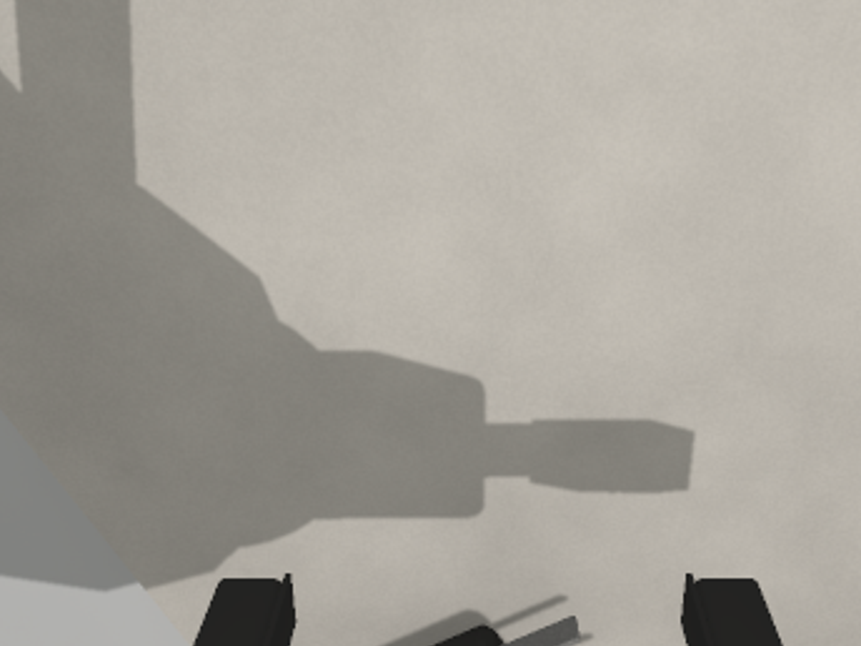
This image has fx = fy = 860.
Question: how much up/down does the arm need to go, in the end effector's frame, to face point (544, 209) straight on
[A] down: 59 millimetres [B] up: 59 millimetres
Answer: B

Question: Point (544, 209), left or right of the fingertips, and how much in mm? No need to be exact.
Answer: Right: 10 millimetres.

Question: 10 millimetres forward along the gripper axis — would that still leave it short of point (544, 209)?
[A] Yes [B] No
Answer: A

